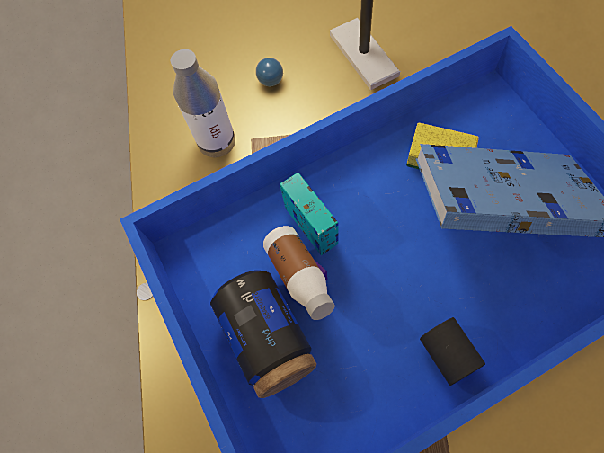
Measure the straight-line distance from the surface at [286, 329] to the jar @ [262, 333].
0.027 metres
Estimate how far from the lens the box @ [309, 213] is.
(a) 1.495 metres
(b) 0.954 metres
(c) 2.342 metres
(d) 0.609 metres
d
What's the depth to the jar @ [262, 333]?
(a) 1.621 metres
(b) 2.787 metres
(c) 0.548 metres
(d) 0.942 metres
c
